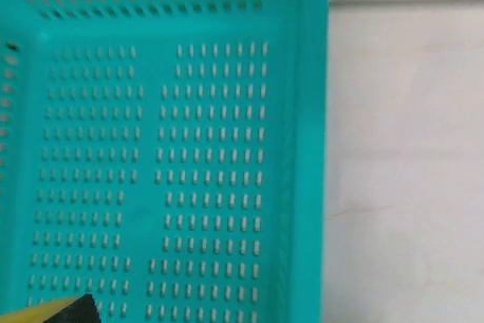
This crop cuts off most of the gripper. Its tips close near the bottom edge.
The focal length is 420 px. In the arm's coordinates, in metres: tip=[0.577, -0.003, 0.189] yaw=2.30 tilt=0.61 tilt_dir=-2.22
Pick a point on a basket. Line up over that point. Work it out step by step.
Basket: at (141, 47)
Going straight down, the gripper lands at: (338, 257)
Gap right in the picture ≈ -0.139 m
Gap up in the picture ≈ 0.150 m
Picture right, in the arm's axes = (cos(yaw), sin(yaw)) = (cos(2.30), sin(2.30)) = (-0.666, 0.746)
Picture up, in the arm's axes = (-sin(yaw), cos(yaw)) = (-0.746, -0.666)
Move = gap right × picture right + gap up × picture up = -0.139 × (-0.666, 0.746) + 0.150 × (-0.746, -0.666) = (-0.019, -0.204) m
Target = tip + move = (0.577, -0.003) + (-0.019, -0.204) = (0.558, -0.207) m
Distance to move = √((-0.019)² + (-0.204)²) = 0.205 m
Lined up before the move (within 0.02 m)? 0.205 ≥ 0.02, so no
